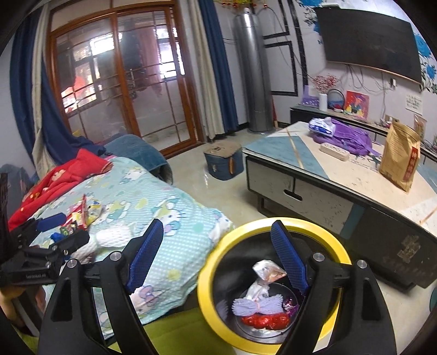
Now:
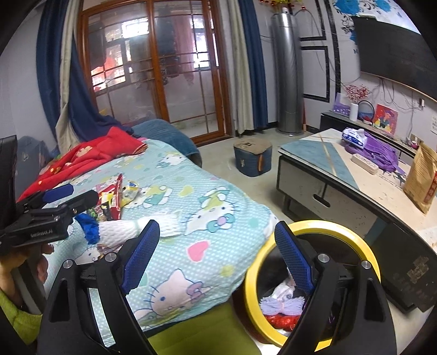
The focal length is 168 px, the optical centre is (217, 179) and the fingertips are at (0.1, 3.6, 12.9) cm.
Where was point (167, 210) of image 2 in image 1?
[122, 223]
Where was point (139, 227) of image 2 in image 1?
[97, 240]
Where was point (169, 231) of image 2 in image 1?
[122, 241]
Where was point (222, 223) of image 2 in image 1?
[167, 231]
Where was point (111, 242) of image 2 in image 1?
[78, 255]
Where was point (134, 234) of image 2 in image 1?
[95, 247]
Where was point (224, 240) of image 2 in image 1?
[168, 246]
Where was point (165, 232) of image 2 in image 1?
[119, 243]
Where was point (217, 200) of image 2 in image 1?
[166, 209]
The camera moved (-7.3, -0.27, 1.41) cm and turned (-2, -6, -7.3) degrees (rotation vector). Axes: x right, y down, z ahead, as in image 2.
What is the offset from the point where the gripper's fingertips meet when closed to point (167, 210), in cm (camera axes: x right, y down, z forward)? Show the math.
Match in image 1: (122, 223)
Lens distortion: too large to triangulate
Estimated depth ~ 31.8 cm
Right of the camera ~ -9.9 cm
Down from the camera ~ 6.2 cm
From the fingertips = (right, down, depth) - fingertips = (-9.9, 6.2, 31.8) - (0.1, 3.6, 12.9) = (-10.0, 2.6, 18.9) cm
Between the fingers? no
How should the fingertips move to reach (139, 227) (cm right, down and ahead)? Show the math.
Match in image 1: (97, 240)
Lens distortion: too large to triangulate
Estimated depth ~ 23.3 cm
Right of the camera ~ -12.0 cm
Down from the camera ~ 7.4 cm
From the fingertips = (right, down, depth) - fingertips = (-12.0, 7.4, 23.3) - (0.1, 3.6, 12.9) = (-12.1, 3.8, 10.4) cm
Between the fingers? no
